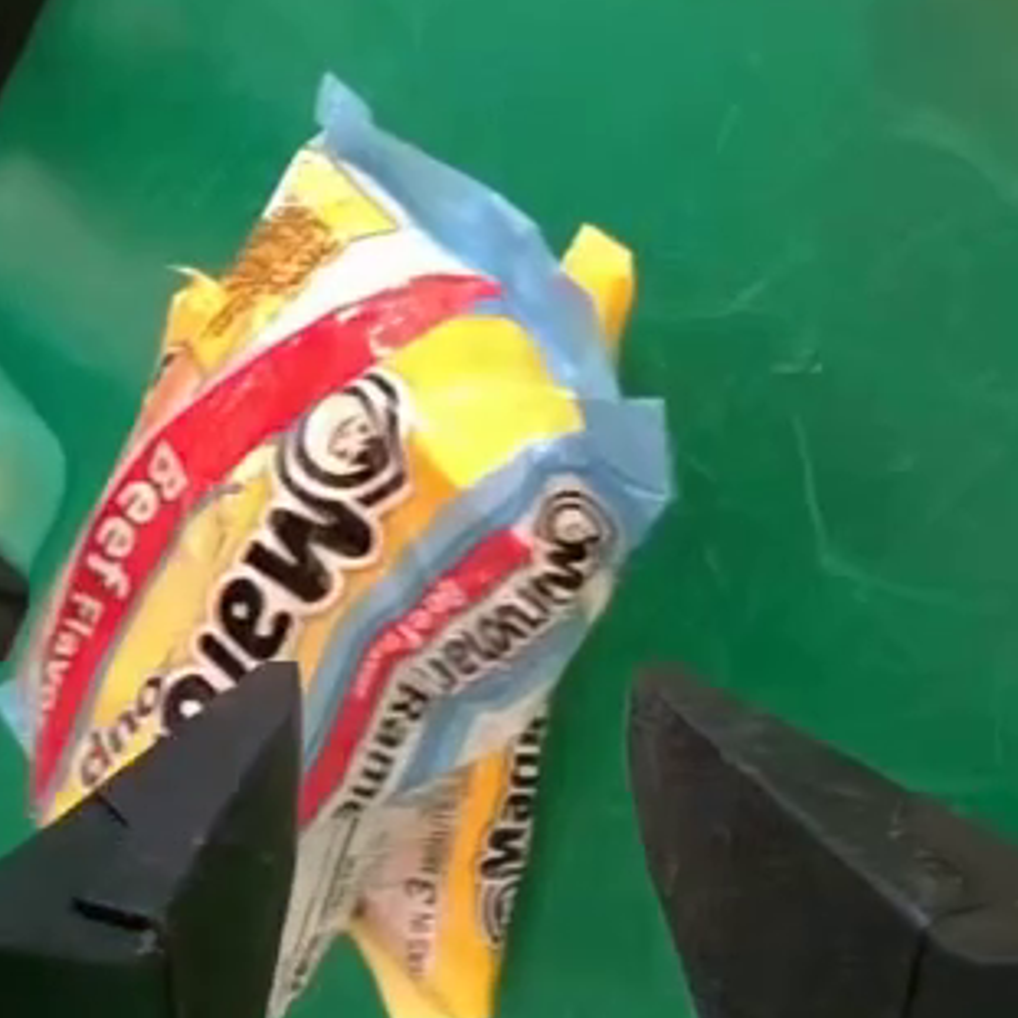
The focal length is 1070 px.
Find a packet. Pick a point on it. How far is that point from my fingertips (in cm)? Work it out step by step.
Where the fingertips would meet: pixel (496, 728), depth ≈ 10.9 cm
Packet: pixel (391, 479), depth ≈ 14.9 cm
Forward = object depth − fingertip depth = 14.9 − 10.9 = 4.0 cm
Right of the fingertips ≈ -1.1 cm
Down from the fingertips ≈ -2.8 cm
Straight-line distance = √(forward² + right² + down²) = √(4.0² + (-1.1)² + (-2.8)²) = 5.0 cm
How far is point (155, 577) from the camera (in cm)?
17.0
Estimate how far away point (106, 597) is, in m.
0.17
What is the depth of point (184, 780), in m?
0.08
